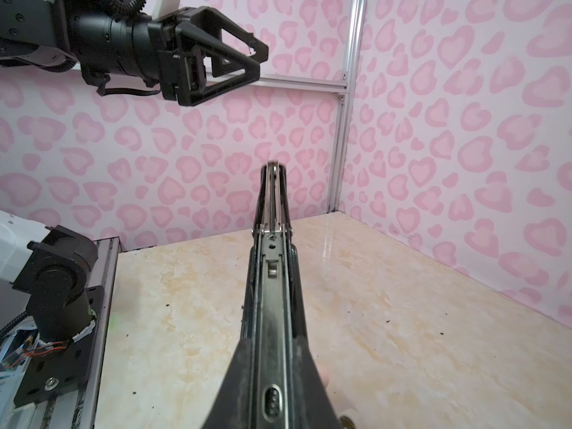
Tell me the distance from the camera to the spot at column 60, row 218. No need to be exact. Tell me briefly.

Estimated at 55cm.

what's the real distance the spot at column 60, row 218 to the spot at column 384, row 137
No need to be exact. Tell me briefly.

Approximately 90cm.

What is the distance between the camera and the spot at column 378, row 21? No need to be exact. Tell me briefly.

I'd say 72cm.

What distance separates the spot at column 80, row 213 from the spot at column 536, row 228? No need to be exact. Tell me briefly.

approx 100cm

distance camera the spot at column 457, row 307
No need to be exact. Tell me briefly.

I'd say 48cm.

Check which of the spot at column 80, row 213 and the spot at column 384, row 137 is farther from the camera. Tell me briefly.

The spot at column 384, row 137 is the farther one.

